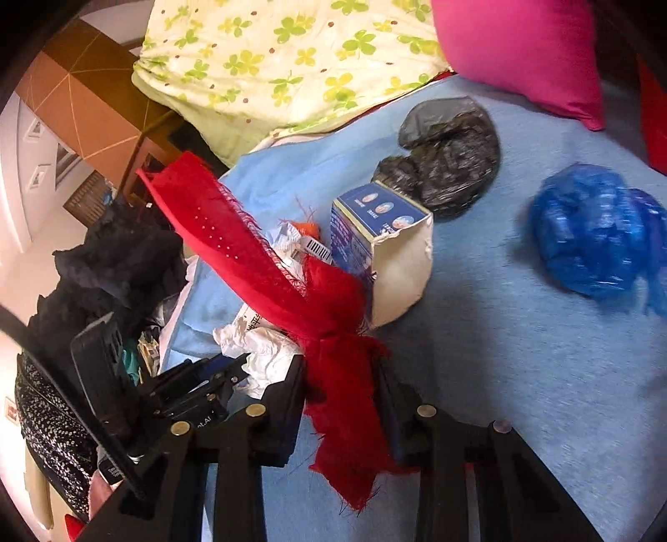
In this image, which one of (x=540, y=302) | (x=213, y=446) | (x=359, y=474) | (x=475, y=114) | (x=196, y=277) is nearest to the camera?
(x=213, y=446)

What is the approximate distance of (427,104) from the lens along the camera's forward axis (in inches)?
6.34

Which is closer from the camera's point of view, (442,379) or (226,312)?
(442,379)

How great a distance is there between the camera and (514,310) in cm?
12.0

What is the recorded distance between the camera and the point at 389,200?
148 mm

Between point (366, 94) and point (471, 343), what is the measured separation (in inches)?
25.54

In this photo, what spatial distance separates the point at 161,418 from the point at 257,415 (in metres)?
0.118

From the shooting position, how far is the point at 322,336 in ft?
0.375

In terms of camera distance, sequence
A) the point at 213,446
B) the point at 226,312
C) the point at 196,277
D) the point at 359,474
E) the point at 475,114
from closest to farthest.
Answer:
the point at 213,446 → the point at 359,474 → the point at 475,114 → the point at 226,312 → the point at 196,277

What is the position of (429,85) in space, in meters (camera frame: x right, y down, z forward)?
(0.193, -0.438, 0.378)

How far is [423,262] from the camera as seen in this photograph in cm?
14.6

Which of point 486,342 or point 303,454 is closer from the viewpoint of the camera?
point 486,342

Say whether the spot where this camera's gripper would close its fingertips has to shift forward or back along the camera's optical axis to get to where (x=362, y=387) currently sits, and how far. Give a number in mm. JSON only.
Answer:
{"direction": "back", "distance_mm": 30}

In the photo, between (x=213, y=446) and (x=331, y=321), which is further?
(x=331, y=321)

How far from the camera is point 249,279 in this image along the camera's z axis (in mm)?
98

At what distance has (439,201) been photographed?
0.157 m

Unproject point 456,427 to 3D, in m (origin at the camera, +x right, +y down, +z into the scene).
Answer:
(0.037, 0.041, 0.065)

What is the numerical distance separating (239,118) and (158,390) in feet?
3.084

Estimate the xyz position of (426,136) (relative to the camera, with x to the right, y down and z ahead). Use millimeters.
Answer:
(68, -120, 160)

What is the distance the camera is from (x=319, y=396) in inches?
3.94

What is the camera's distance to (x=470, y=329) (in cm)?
13.1

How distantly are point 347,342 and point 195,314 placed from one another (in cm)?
41.3

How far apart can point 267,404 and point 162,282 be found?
0.699m

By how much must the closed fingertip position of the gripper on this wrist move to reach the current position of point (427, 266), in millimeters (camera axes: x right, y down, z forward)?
(54, -53, 19)

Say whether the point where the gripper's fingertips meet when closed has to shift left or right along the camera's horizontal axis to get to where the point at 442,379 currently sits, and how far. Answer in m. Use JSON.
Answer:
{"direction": "right", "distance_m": 0.057}

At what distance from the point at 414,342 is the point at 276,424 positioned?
103mm

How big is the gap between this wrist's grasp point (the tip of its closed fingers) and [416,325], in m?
0.058
